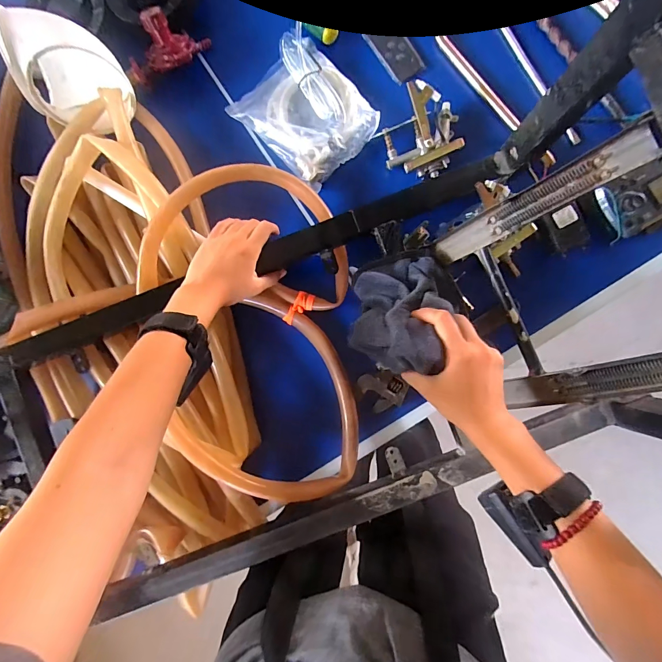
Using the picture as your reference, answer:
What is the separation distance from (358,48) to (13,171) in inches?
20.84

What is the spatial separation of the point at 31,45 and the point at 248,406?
1.590 feet

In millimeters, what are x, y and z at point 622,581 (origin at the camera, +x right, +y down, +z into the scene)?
(203, 174, 252)

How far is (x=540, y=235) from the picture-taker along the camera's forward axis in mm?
455

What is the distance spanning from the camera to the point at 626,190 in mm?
432

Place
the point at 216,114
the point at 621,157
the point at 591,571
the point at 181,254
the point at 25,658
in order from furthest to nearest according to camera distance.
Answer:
the point at 216,114, the point at 181,254, the point at 621,157, the point at 591,571, the point at 25,658

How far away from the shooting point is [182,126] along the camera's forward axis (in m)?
0.546

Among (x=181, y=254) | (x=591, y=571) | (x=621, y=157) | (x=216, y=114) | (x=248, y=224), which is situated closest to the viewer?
(x=591, y=571)

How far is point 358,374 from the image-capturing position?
0.490 m

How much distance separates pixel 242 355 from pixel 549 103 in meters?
0.443

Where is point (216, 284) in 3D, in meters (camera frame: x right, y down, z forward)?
(-0.125, -0.051, 0.396)

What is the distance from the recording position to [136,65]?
0.494 m

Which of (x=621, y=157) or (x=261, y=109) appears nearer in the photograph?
(x=621, y=157)

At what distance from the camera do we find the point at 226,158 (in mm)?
555

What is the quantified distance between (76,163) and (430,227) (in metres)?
0.456

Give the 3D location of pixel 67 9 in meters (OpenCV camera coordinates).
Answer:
(-0.357, -0.435, 0.489)

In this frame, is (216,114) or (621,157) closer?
(621,157)

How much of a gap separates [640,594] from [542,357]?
14.85 inches

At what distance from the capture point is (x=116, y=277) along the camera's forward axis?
490 mm

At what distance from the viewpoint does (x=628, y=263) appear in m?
0.458

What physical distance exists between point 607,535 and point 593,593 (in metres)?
0.041

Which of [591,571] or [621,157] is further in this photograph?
[621,157]

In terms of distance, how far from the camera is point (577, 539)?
0.276 m
